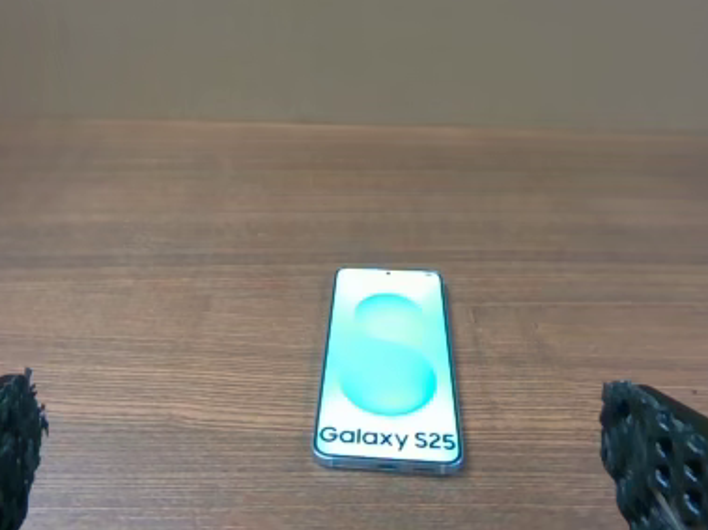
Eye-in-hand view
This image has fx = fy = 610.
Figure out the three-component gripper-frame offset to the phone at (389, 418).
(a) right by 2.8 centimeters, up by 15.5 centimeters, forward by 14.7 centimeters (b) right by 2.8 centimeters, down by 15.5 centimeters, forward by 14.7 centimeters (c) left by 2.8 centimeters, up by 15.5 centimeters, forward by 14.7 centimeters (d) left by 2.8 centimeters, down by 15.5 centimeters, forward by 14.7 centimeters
(b)

